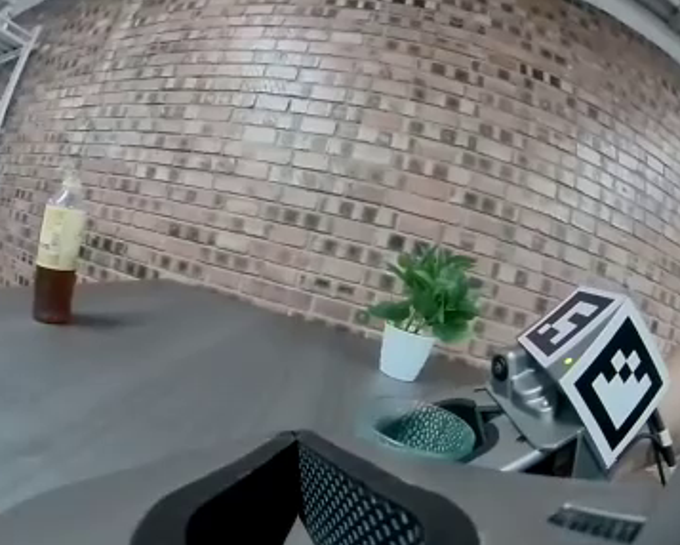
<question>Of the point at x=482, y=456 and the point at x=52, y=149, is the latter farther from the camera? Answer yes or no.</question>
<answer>yes</answer>
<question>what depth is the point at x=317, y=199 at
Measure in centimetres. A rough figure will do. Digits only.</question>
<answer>85</answer>
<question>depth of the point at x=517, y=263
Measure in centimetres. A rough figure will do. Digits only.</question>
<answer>83</answer>
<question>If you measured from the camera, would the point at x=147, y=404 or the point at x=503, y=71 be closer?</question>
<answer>point at x=147, y=404</answer>
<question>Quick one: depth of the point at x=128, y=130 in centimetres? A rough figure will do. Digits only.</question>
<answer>88</answer>
